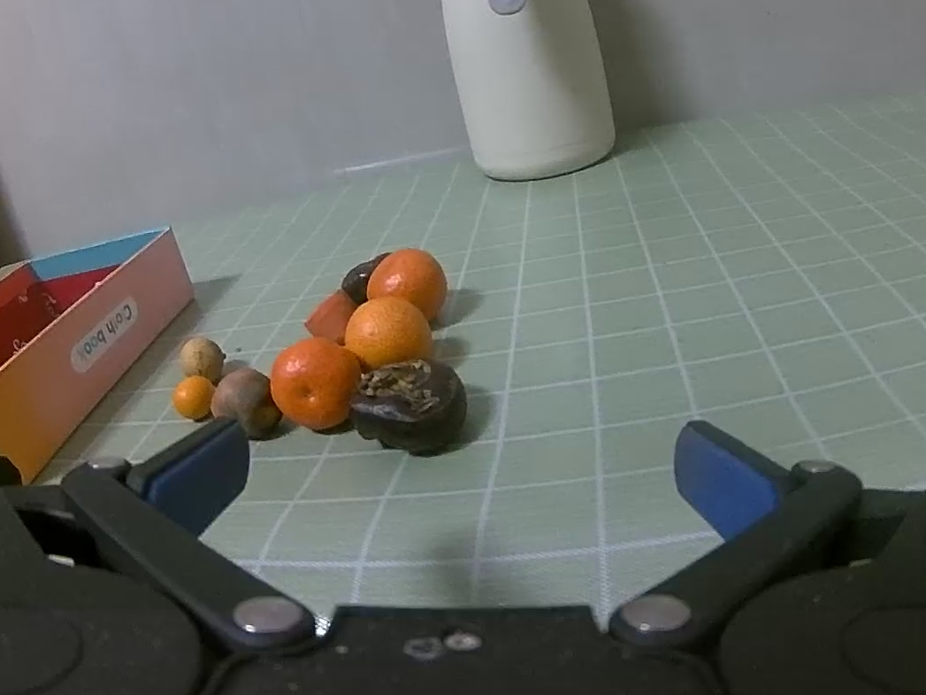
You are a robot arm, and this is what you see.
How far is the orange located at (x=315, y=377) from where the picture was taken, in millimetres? It's 270 millimetres away.
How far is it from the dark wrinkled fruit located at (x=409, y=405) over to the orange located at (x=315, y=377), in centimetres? ~4.8 centimetres
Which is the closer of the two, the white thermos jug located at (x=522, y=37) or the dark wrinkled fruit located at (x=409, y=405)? The closer one is the dark wrinkled fruit.
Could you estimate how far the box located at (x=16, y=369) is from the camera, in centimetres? That's 28.5 centimetres.
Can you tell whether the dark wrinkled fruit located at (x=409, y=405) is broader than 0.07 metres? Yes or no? no
